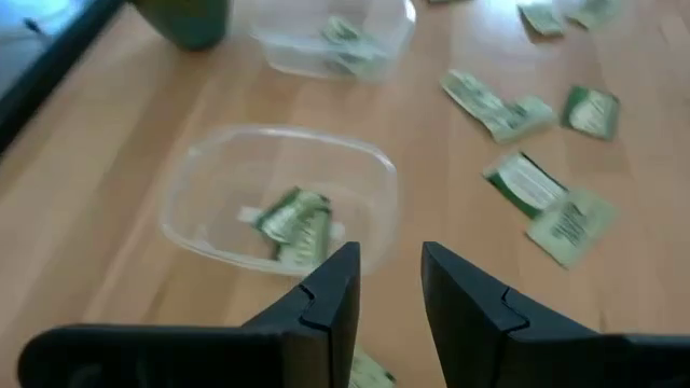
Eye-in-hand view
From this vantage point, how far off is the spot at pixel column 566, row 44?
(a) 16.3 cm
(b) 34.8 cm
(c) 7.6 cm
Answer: (b) 34.8 cm
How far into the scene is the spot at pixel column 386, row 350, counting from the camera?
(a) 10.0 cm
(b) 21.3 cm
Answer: (b) 21.3 cm
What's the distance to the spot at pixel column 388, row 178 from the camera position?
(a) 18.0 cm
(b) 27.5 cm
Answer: (b) 27.5 cm
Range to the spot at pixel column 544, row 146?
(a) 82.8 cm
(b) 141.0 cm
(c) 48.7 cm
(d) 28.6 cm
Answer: (d) 28.6 cm
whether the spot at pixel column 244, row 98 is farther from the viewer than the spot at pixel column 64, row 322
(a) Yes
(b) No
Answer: (a) Yes
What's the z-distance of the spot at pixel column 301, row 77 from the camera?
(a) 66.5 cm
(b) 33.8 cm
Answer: (b) 33.8 cm
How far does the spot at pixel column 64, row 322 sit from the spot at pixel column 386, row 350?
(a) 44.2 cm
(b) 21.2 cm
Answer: (b) 21.2 cm
